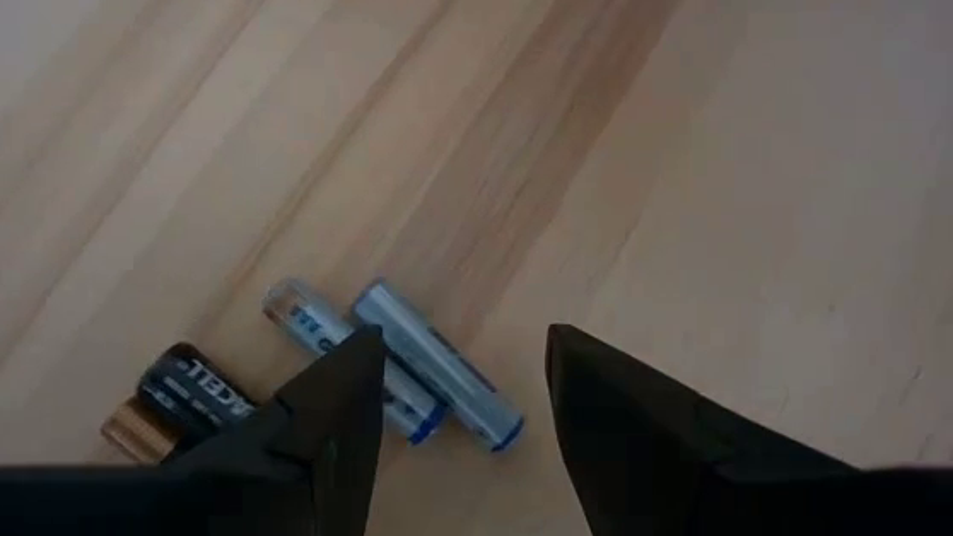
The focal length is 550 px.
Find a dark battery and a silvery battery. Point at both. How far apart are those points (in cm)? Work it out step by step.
Dark battery: at (188, 395), depth: about 10.5 cm
Silvery battery: at (427, 354), depth: about 11.4 cm
Gap across the image: about 4.6 cm
Depth gap = 11.4 - 10.5 = 0.9 cm
Total distance = sqrt(gap across the image^2 + depth gap^2) = sqrt(4.6^2 + 0.9^2) = 4.7 cm
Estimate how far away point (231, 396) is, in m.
0.107
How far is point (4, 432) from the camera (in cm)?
11.2
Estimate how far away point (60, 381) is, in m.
0.115
